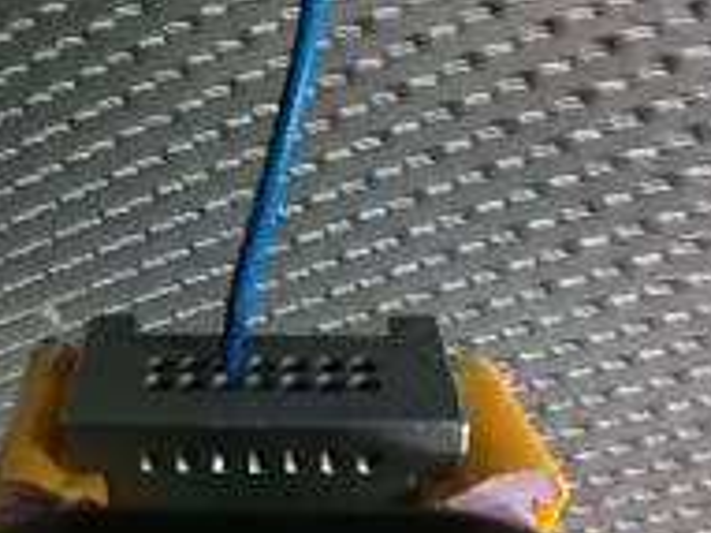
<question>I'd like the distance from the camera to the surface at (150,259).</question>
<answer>Somewhere near 47.0 centimeters.</answer>
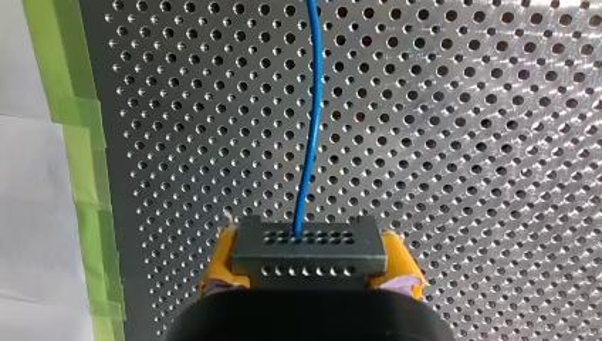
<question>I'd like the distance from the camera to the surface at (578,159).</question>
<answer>Somewhere near 34.8 centimeters.</answer>
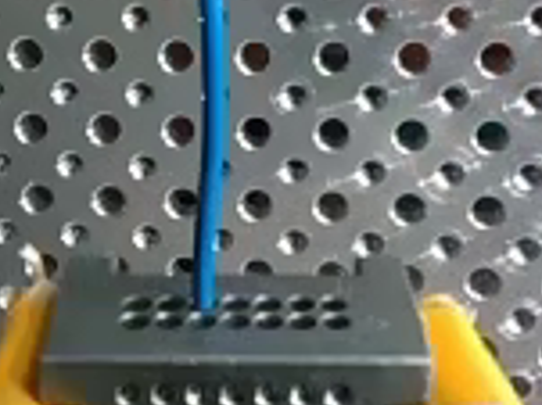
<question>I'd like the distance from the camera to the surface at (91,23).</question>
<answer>Somewhere near 27.5 centimeters.</answer>
